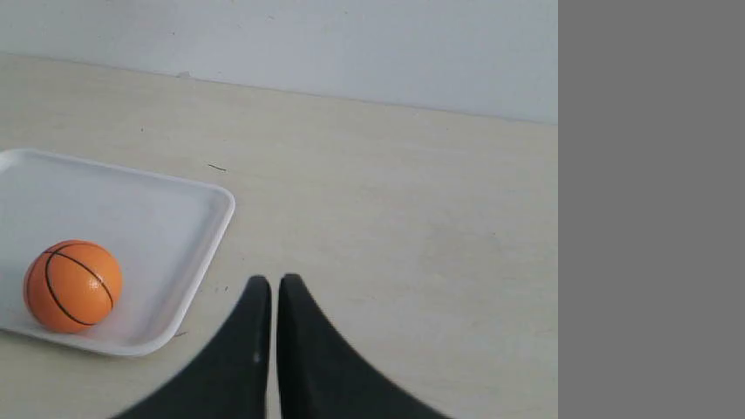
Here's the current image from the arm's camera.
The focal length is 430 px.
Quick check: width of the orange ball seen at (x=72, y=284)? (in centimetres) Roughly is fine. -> Roughly 6 cm.
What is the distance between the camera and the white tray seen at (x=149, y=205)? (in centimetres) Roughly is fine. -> I'd say 42 cm.
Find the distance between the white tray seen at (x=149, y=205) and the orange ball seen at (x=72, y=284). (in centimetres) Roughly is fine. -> They're about 15 cm apart.
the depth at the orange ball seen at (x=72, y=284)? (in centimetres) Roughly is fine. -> Roughly 27 cm.
